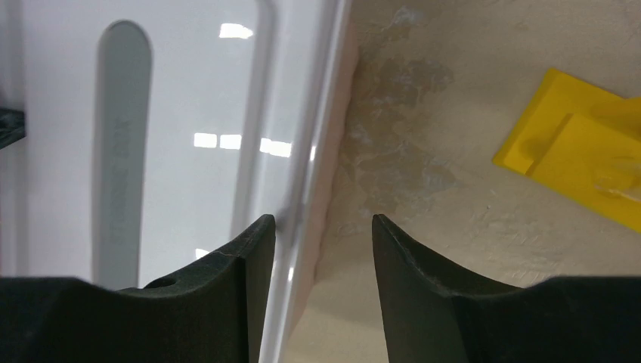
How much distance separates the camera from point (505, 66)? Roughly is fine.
About 248 millimeters.
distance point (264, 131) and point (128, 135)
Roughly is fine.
About 82 millimeters.
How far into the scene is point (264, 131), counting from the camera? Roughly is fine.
About 146 millimeters.
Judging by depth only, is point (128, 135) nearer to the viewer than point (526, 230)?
Yes.
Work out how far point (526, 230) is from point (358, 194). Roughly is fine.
About 140 millimeters.
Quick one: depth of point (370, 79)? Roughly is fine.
About 279 millimeters.
